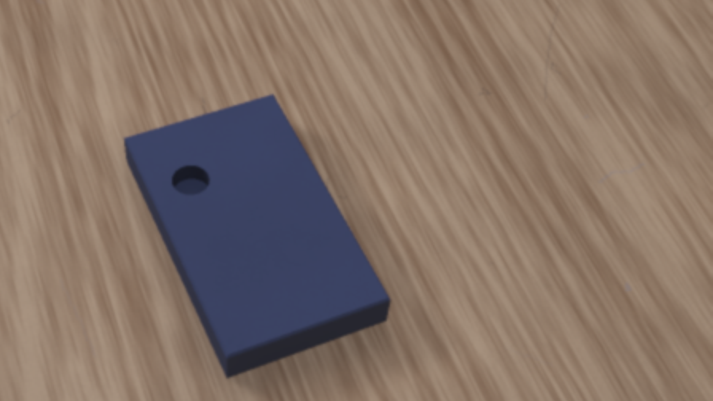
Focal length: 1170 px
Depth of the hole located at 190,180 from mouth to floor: 5mm
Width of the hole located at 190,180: 9mm
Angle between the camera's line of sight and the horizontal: 52°
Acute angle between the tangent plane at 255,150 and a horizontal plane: 0°
